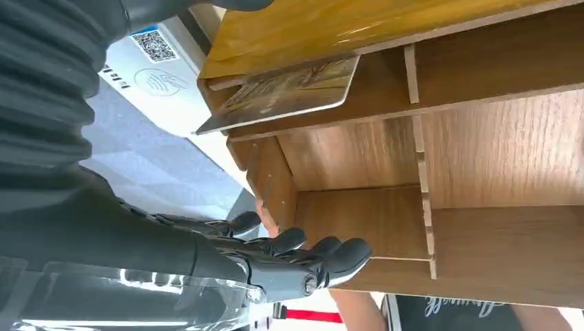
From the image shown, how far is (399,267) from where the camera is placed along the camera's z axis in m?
0.218

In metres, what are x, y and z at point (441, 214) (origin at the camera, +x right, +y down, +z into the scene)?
(0.113, 0.036, 0.225)

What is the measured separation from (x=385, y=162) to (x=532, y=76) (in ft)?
0.350

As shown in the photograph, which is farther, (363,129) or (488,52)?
(363,129)

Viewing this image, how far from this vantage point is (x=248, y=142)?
190mm

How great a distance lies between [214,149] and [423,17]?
29.1 centimetres

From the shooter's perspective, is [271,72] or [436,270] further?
[436,270]

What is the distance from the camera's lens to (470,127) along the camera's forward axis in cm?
17.9

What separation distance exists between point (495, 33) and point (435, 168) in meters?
0.094

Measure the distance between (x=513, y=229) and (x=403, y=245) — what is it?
0.076m

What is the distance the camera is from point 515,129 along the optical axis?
172 millimetres

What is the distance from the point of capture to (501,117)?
0.170 meters

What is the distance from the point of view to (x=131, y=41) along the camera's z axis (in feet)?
0.612

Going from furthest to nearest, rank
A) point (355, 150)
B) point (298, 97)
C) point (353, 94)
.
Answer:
1. point (355, 150)
2. point (353, 94)
3. point (298, 97)

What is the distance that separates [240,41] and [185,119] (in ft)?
0.382

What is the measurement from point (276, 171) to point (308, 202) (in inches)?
1.74

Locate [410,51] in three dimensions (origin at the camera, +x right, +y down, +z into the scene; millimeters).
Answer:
(47, -47, 119)

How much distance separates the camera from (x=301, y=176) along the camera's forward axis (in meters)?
0.246

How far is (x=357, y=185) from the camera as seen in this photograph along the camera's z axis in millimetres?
235

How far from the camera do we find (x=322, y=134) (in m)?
0.212

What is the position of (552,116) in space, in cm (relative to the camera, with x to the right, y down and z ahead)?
(14.3, -2.8, 16.2)

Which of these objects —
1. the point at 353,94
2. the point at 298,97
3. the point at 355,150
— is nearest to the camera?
the point at 298,97

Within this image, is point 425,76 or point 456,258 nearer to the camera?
point 425,76
